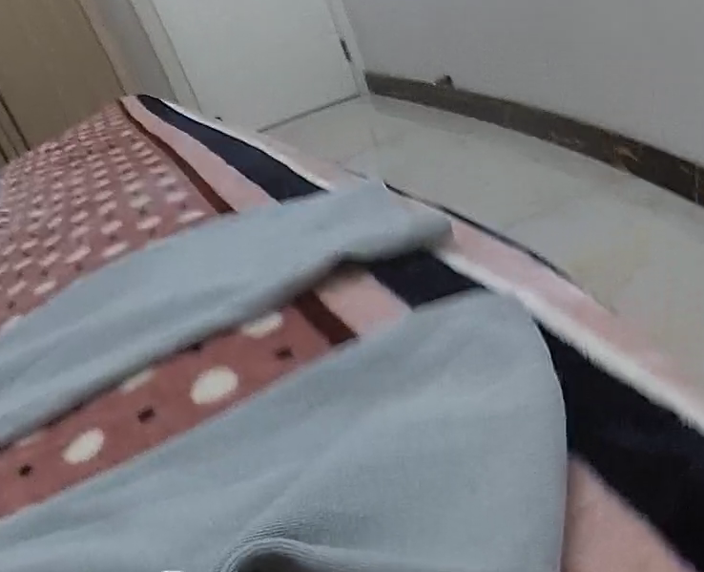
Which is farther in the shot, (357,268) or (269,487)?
(357,268)

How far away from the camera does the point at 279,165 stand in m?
0.48

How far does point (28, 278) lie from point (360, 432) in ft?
1.24

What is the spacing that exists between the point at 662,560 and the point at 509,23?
1941 mm

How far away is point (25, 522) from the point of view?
17.1cm

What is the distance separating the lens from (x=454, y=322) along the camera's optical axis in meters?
0.20

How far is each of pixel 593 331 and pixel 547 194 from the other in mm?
1440

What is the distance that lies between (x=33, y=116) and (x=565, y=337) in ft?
6.46

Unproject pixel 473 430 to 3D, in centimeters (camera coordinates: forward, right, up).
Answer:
(15.3, 3.3, -3.7)

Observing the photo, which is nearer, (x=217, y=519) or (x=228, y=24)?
(x=217, y=519)

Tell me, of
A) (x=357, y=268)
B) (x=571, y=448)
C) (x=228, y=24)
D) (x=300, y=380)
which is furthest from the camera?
(x=228, y=24)

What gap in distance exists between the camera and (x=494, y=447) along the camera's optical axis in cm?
14.7

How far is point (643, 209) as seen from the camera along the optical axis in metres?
1.38

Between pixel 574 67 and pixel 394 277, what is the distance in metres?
1.64

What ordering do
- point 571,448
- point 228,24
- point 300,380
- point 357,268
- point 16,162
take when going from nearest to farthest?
1. point 571,448
2. point 300,380
3. point 357,268
4. point 16,162
5. point 228,24

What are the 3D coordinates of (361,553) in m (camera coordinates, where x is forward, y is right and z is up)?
(0.120, 0.004, -0.058)

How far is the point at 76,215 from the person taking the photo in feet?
1.75

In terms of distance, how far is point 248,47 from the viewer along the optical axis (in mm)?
2534

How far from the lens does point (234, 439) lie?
18.3 centimetres

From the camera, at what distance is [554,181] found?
62.94 inches

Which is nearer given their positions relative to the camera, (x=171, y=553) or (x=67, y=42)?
(x=171, y=553)

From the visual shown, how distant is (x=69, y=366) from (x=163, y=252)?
97 mm

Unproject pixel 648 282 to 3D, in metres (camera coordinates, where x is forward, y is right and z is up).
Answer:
(1.136, 0.628, 0.047)
